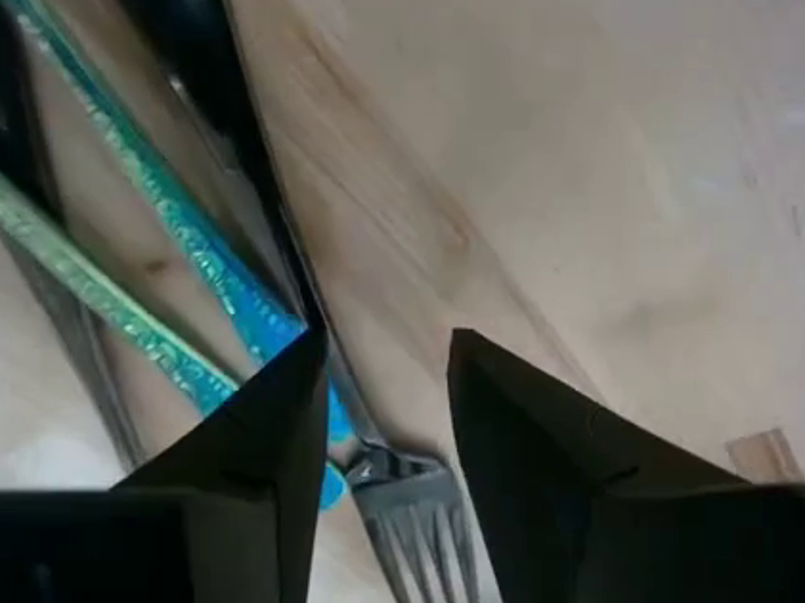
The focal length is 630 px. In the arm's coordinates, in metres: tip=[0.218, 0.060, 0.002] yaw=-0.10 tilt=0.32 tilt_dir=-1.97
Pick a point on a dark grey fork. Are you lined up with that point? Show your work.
Dark grey fork: pixel (392, 489)
Where the gripper would land: (406, 310)
Offset right in the picture ≈ 0.001 m
Offset up in the picture ≈ -0.055 m
Picture right, in the arm's axes = (cos(yaw), sin(yaw)) = (cos(-0.10), sin(-0.10)) = (0.995, -0.100)
Picture up, in the arm's axes = (-sin(yaw), cos(yaw)) = (0.100, 0.995)
Move = offset right × picture right + offset up × picture up = 0.001 × (0.995, -0.100) + (-0.055) × (0.100, 0.995) = (-0.005, -0.055) m
New position = tip + move = (0.218, 0.060) + (-0.005, -0.055) = (0.213, 0.005) m
Length of the move = √((-0.005)² + (-0.055)²) = 0.055 m
Lined up (within 0.02 m)? 0.055 ≥ 0.02, so no
